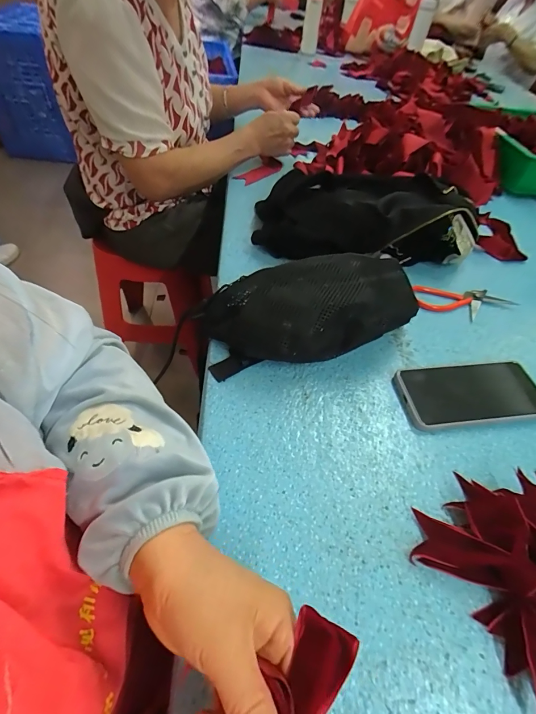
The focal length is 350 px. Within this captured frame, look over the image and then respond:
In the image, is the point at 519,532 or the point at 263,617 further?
the point at 519,532

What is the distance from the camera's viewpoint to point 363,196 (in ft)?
1.72

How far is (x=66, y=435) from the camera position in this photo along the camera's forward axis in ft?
0.87

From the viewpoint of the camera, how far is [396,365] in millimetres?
426

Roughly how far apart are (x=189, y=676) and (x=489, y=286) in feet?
1.93

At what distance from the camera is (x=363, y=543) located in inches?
11.72

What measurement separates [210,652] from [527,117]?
3.923 feet

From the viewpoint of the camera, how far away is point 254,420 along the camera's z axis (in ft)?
1.20

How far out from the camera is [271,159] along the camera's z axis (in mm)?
735

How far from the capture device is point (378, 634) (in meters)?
0.26

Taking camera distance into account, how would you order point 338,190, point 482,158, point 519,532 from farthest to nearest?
point 482,158 > point 338,190 > point 519,532

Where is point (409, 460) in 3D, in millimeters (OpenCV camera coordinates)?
(141, 104, 349)

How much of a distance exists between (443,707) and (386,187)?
579 millimetres

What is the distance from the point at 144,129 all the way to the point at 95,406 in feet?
1.61

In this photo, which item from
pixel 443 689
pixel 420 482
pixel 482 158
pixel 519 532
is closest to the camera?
pixel 443 689

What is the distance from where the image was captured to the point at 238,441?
349mm

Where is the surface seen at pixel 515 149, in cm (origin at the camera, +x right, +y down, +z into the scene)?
(50.7, -42.5, 71.4)

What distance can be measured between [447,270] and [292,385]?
0.35 metres

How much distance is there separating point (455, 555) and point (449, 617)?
44mm

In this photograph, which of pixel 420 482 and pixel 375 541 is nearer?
pixel 375 541

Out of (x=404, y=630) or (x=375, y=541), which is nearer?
(x=404, y=630)

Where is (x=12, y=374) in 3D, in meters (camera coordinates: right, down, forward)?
(-0.171, 0.012, 0.234)

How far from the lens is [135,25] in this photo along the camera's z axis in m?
0.49
